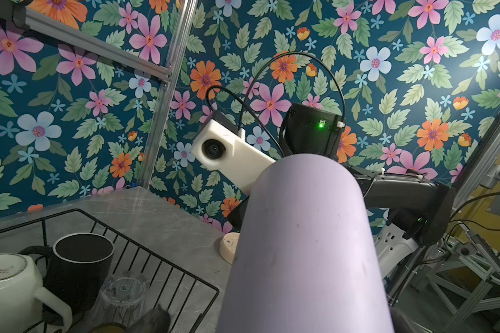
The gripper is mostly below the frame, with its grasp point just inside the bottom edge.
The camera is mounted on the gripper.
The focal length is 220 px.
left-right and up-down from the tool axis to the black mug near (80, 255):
30.4 cm left; 15.0 cm down
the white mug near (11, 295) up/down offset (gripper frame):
13.2 cm down
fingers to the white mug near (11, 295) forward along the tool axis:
13.1 cm
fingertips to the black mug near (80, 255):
40.3 cm
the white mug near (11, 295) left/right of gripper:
Left
